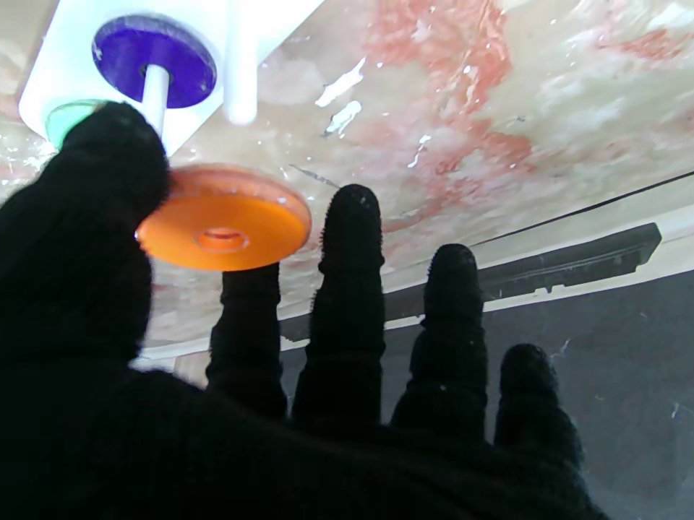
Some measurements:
Operator: Which is the more faraway one, pixel x=242, y=393 or pixel x=623, y=458?
Robot: pixel x=623, y=458
Operator: Range to pixel x=218, y=74 (centimeters)? Round it.
Robot: 21
Operator: Which is at a greater distance from the camera, pixel x=243, y=325 or pixel x=568, y=287?
Robot: pixel x=568, y=287
Operator: In this image, is pixel x=375, y=105 over 20 centimeters away from the camera? (yes/no)
Robot: Yes
Operator: Pixel x=181, y=32 — depth (centimeters)? Round it.
Robot: 18
Operator: Estimate, in the real 3D scene, the distance from pixel x=242, y=393 to pixel x=181, y=32. Report lengths in centimeters. Round it.
Robot: 16
